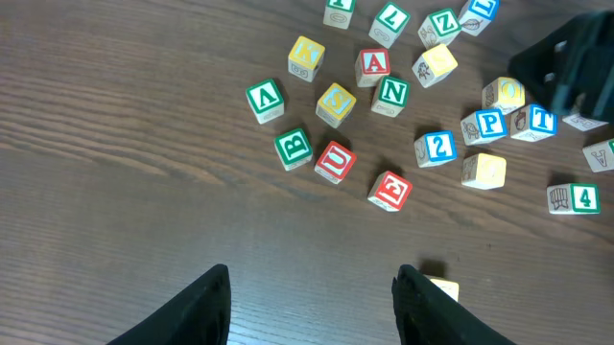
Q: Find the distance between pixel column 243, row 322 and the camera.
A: 303 mm.
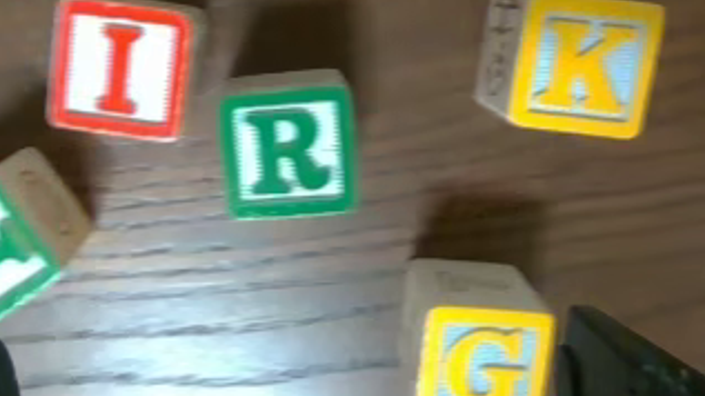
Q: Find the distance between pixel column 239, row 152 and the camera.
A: 162 mm.
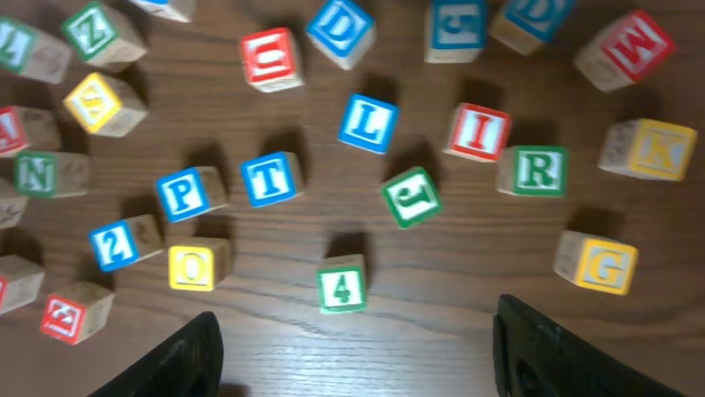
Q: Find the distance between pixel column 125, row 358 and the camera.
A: 289 mm.
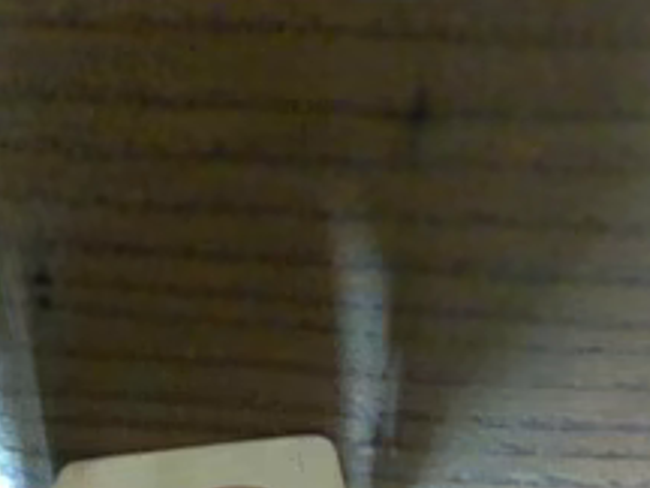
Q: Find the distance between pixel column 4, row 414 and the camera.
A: 96 mm.
